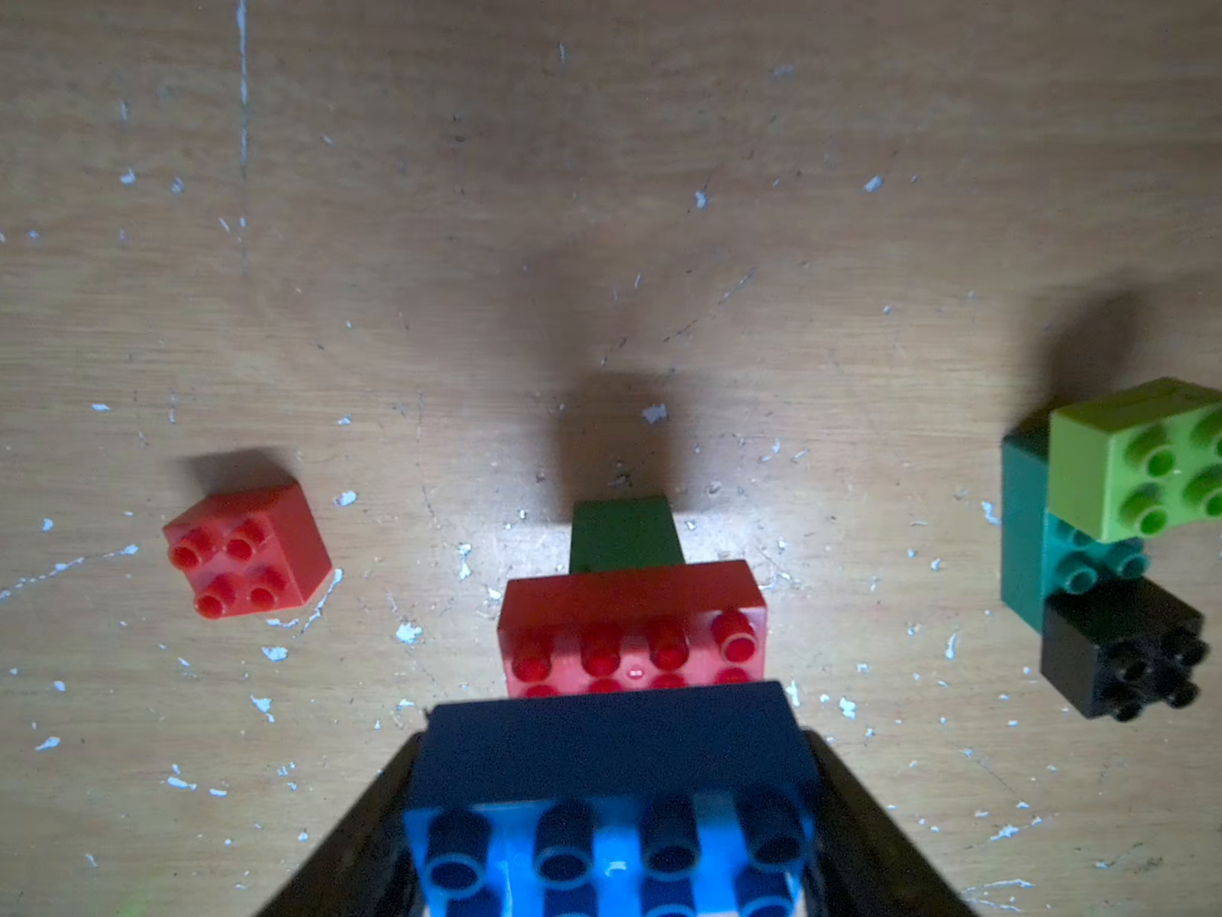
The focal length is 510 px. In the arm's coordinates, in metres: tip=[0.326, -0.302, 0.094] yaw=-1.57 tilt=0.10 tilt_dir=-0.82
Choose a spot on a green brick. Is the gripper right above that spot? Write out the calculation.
Green brick: at (622, 532)
Spot straight below the gripper: (596, 673)
Gap right in the picture ~ 0.011 m
Gap up in the picture ~ 0.007 m
Picture right, in the arm's axes = (cos(yaw), sin(yaw)) = (cos(-1.57), sin(-1.57)) = (0.001, -1.000)
Picture up, in the arm's axes = (-sin(yaw), cos(yaw)) = (1.000, 0.001)
Move = gap right * picture right + gap up * picture up = 0.011 * (0.001, -1.000) + 0.007 * (1.000, 0.001) = (0.007, -0.011) m
Target = tip + move = (0.326, -0.302) + (0.007, -0.011) = (0.333, -0.313) m
Length of the move = sqrt(0.007**2 + (-0.011)**2) = 0.013 m
Lined up (within 0.02 m)? 0.013 < 0.02, so yes
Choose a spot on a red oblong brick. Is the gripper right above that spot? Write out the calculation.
Red oblong brick: at (634, 627)
Spot straight below the gripper: (596, 673)
Gap right in the picture ~ 0.009 m
Gap up in the picture ~ 0.008 m
Picture right, in the arm's axes = (cos(yaw), sin(yaw)) = (cos(-1.57), sin(-1.57)) = (0.001, -1.000)
Picture up, in the arm's axes = (-sin(yaw), cos(yaw)) = (1.000, 0.001)
Move = gap right * picture right + gap up * picture up = 0.009 * (0.001, -1.000) + 0.008 * (1.000, 0.001) = (0.008, -0.009) m
Target = tip + move = (0.326, -0.302) + (0.008, -0.009) = (0.334, -0.311) m
Length of the move = sqrt(0.008**2 + (-0.009)**2) = 0.012 m
Lined up (within 0.02 m)? 0.012 < 0.02, so yes
